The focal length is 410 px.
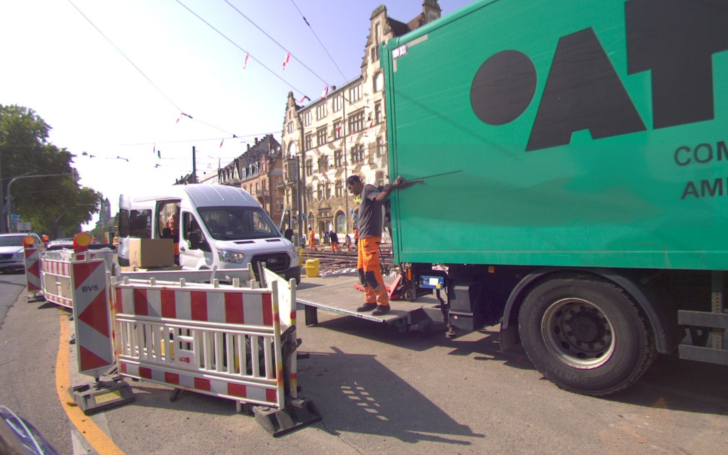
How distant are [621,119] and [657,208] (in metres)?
0.70

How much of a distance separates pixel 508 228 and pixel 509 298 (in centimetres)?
103

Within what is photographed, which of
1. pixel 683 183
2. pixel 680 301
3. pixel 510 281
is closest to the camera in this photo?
pixel 683 183

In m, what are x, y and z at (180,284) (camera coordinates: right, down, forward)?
(-2.38, 0.72, 5.33)

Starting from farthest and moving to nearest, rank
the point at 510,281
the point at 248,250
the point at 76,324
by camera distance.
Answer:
the point at 248,250 > the point at 76,324 > the point at 510,281

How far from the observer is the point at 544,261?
3609 mm

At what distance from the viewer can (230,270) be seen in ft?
26.4

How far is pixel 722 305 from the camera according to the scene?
9.43ft

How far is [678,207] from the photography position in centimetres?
295

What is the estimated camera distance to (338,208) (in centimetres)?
5200

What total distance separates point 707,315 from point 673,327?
28 cm

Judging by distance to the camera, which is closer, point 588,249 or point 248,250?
point 588,249

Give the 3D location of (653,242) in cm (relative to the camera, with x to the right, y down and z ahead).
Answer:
(212, 11, 306)

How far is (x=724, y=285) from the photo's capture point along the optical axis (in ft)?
9.07

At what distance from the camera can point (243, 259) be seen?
8.17 meters

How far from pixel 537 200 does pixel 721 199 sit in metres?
1.22

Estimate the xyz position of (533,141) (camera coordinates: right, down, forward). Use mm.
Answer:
(1490, -731, 3669)

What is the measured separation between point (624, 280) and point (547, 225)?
72 cm

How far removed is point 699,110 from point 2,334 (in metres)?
10.2

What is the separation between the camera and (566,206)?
345 cm

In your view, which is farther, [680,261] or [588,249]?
[588,249]

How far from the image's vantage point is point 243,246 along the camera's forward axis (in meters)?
8.74

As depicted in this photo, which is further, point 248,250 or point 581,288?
point 248,250
